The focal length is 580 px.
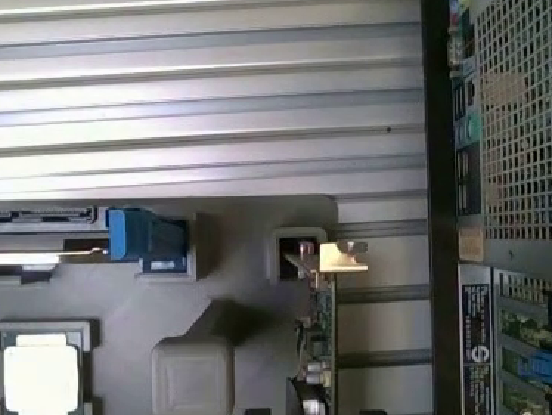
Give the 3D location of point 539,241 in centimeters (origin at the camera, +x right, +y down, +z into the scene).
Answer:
(10.5, 1.4, 23.0)

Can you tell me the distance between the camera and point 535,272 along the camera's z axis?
234mm

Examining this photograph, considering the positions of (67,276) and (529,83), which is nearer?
(529,83)

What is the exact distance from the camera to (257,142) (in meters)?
0.35

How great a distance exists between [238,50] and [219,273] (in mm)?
134

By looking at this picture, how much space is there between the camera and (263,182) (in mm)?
352

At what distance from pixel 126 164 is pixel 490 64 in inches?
8.25

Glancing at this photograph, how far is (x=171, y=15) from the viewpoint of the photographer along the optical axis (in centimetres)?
35.6

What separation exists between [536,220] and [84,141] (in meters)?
0.25

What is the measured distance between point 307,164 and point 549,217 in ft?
0.52

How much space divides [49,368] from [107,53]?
18.8cm

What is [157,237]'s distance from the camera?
0.23 m

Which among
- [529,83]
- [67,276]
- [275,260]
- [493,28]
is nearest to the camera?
[529,83]

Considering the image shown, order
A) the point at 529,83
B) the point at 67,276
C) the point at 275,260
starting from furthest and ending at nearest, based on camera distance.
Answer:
the point at 67,276, the point at 275,260, the point at 529,83

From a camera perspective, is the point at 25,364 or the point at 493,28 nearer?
the point at 493,28

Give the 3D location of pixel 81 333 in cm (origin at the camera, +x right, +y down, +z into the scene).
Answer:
(-11.1, 7.2, 32.6)

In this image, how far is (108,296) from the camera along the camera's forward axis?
1.114 feet

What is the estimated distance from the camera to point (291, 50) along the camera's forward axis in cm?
35.5

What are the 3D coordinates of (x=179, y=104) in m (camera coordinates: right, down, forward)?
(-0.058, -0.062, 0.354)

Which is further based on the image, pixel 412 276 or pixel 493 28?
pixel 412 276

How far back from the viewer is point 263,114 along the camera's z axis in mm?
354

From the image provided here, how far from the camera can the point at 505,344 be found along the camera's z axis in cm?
31.5

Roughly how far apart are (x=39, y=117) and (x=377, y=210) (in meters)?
0.21
